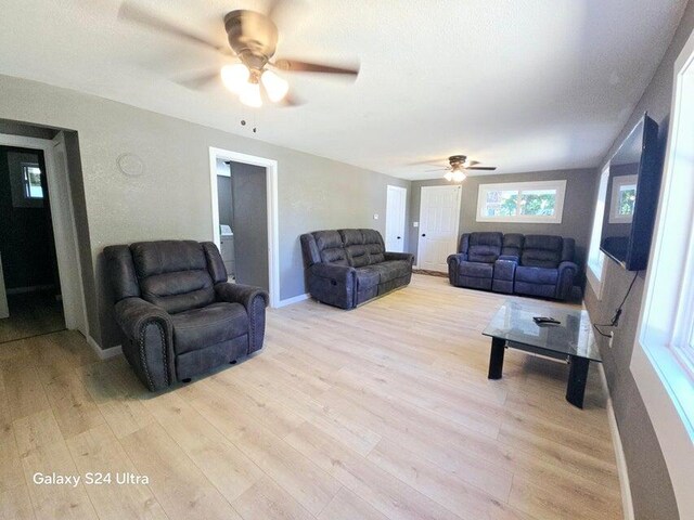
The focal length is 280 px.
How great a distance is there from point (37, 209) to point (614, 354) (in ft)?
23.6

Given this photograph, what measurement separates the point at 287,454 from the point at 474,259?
16.8ft

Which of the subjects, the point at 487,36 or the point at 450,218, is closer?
the point at 487,36

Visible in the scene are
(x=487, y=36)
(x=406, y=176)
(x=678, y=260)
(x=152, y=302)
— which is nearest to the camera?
(x=678, y=260)

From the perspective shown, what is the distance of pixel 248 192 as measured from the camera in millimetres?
4152

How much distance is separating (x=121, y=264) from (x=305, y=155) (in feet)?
9.06

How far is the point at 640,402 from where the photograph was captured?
1.33m

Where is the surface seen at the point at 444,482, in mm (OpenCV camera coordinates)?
(484, 1111, 1401)

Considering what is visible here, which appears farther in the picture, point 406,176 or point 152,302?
point 406,176

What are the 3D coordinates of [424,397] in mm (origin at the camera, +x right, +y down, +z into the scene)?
(572, 1012, 2074)

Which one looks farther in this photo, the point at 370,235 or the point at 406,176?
the point at 406,176

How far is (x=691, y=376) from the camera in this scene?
103cm

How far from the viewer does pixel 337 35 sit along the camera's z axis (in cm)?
151

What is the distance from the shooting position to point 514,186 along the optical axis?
570 cm

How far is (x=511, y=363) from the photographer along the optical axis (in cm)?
257

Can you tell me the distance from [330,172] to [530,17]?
11.6 ft

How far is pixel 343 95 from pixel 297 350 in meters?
2.30

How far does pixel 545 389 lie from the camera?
2.17 m

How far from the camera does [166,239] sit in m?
2.77

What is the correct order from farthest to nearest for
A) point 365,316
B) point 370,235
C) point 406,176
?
point 406,176 → point 370,235 → point 365,316

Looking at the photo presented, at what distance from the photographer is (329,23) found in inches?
56.0

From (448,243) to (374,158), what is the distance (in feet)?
10.1

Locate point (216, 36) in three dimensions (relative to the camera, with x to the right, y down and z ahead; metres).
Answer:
(-0.71, -1.22, 1.53)
